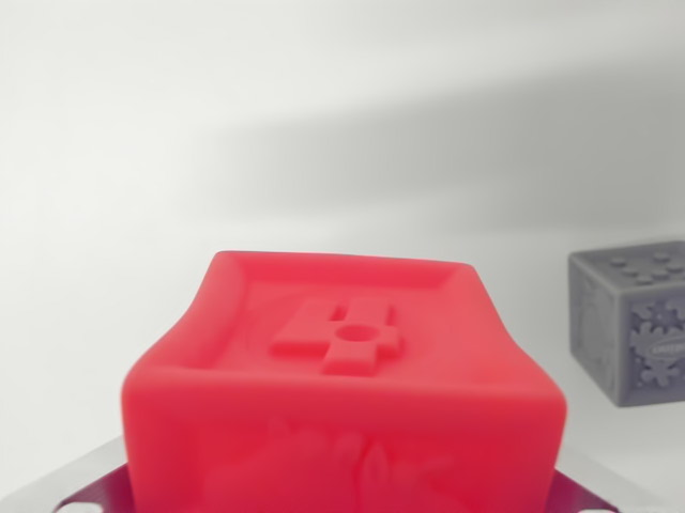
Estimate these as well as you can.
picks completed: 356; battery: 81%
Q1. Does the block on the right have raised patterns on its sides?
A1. Yes, it does.

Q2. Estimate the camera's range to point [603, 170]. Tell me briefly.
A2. 251 millimeters.

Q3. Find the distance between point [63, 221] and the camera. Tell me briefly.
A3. Looks like 260 millimeters.

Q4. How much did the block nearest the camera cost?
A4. I can't tell what it cost from a photo.

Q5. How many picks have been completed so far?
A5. 356 picks

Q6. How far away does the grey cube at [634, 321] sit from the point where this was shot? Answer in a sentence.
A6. It's 219 millimeters away.

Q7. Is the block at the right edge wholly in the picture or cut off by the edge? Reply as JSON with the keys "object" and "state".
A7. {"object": "block at the right edge", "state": "cut off"}

